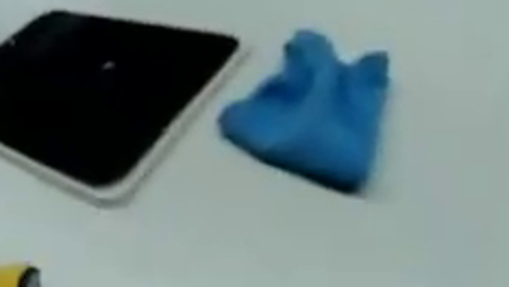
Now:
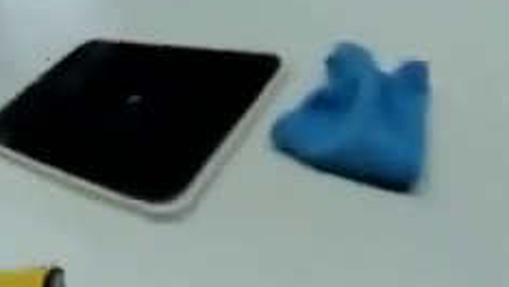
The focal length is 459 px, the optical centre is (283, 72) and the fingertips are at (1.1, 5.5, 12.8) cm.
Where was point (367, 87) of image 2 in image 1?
[323, 77]
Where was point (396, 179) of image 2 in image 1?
[344, 178]
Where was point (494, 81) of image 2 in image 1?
[460, 78]
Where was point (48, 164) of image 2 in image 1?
out of view
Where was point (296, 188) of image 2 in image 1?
[242, 180]
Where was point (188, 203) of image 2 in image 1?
[130, 189]
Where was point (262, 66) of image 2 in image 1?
[219, 47]
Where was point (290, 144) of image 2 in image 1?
[238, 134]
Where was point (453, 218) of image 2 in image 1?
[402, 223]
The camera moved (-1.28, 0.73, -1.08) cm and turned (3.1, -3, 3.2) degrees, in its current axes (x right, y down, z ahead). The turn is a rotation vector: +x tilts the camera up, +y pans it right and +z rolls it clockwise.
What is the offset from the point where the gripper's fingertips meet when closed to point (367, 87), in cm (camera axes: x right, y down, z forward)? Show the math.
In image 1: (323, 77)
Lens distortion: small
Corrected for the turn = (323, 77) rotated by (-3.1, 3, -3.2) degrees = (348, 99)
Shift in x = 348 − 367 = -19 px
Pixels from centre = 348 − 283 = 65 px
Depth = (focal length × move right − pixels from centre × move ahead) / shift = (459 × (-1.28) − 65 × (-1.08)) / (-19) = (-587.52 − (-70.2)) / (-19) = -517.32 / (-19) = 27.2 cm
Right of the camera = (x − centre x) × depth / focal length = (367 − 283) × 27.2 / 459 = 5.0 cm
Down from the camera = (y − centre y) × depth / focal length = (87 − 72) × 27.2 / 459 = 0.9 cm
Offset = (right, down, depth) − fingertips = (5.0, 0.9, 27.2) − (1.1, 5.5, 12.8) = (3.9, -4.6, 14.4) cm
Between the fingers? no
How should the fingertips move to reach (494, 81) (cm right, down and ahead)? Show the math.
In image 1: (460, 78)
Lens distortion: too large to triangulate
Depth by eye ≈ 29.5 cm
Right of the camera ≈ 14.7 cm
Down from the camera ≈ 0.7 cm
Offset = (right, down, depth) − fingertips = (14.7, 0.7, 29.5) − (1.1, 5.5, 12.8) = (13.6, -4.8, 16.7) cm
Between the fingers? no
